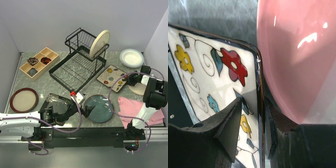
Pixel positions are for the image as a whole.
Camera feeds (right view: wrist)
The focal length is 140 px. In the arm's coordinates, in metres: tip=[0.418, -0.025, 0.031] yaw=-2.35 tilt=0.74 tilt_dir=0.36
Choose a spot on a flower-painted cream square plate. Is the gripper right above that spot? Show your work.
Flower-painted cream square plate: at (212, 77)
Going straight down, the gripper lands at: (251, 100)
Gap right in the image ≈ -0.064 m
Gap up in the image ≈ 0.007 m
Image right, in the arm's axes = (cos(yaw), sin(yaw)) = (cos(-2.35), sin(-2.35)) = (-0.703, -0.711)
Image up, in the arm's axes = (-sin(yaw), cos(yaw)) = (0.711, -0.703)
Move = gap right × image right + gap up × image up = -0.064 × (-0.703, -0.711) + 0.007 × (0.711, -0.703) = (0.050, 0.041) m
Goal = tip + move = (0.418, -0.025) + (0.050, 0.041) = (0.468, 0.016) m
Length of the move = √(0.050² + 0.041²) = 0.065 m
Lined up (within 0.02 m)? 0.065 ≥ 0.02, so no
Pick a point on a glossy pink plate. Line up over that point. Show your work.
Glossy pink plate: at (299, 52)
Going straight down, the gripper lands at: (251, 100)
Gap right in the image ≈ 0.039 m
Gap up in the image ≈ 0.061 m
Image right, in the arm's axes = (cos(yaw), sin(yaw)) = (cos(-2.35), sin(-2.35)) = (-0.703, -0.711)
Image up, in the arm's axes = (-sin(yaw), cos(yaw)) = (0.711, -0.703)
Move = gap right × image right + gap up × image up = 0.039 × (-0.703, -0.711) + 0.061 × (0.711, -0.703) = (0.016, -0.071) m
Goal = tip + move = (0.418, -0.025) + (0.016, -0.071) = (0.434, -0.096) m
Length of the move = √(0.016² + (-0.071)²) = 0.073 m
Lined up already (within 0.02 m)? 0.073 ≥ 0.02, so no
